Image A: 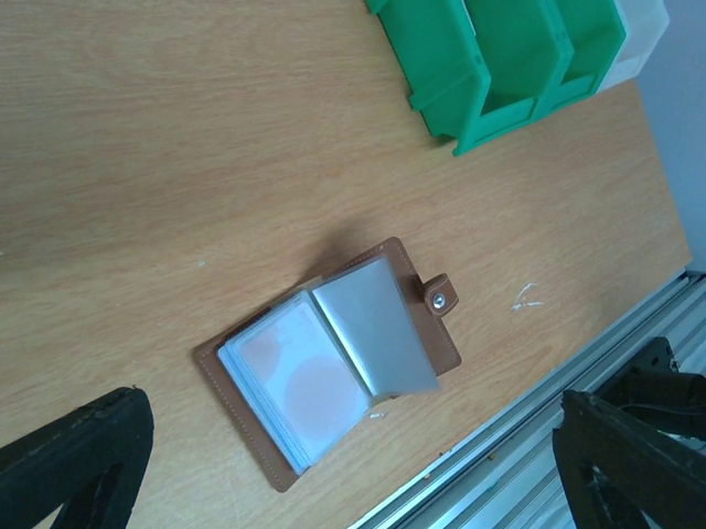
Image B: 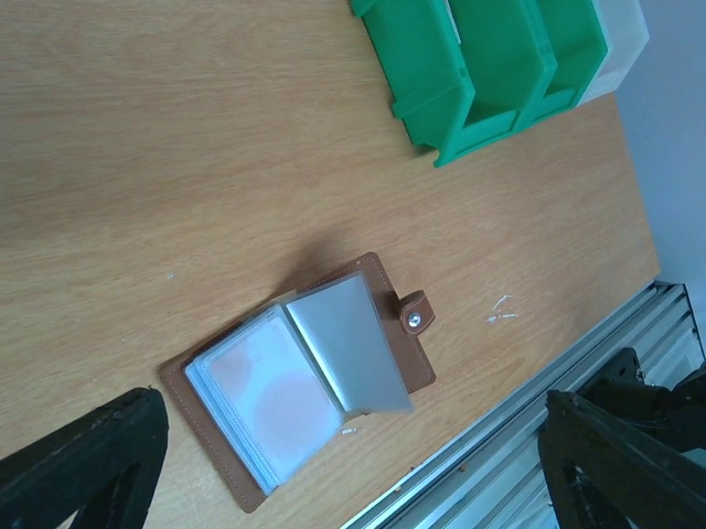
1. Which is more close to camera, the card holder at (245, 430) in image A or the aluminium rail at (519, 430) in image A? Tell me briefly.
The card holder is closer.
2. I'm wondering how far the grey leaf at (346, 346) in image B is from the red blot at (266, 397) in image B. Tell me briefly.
Somewhere around 59 mm.
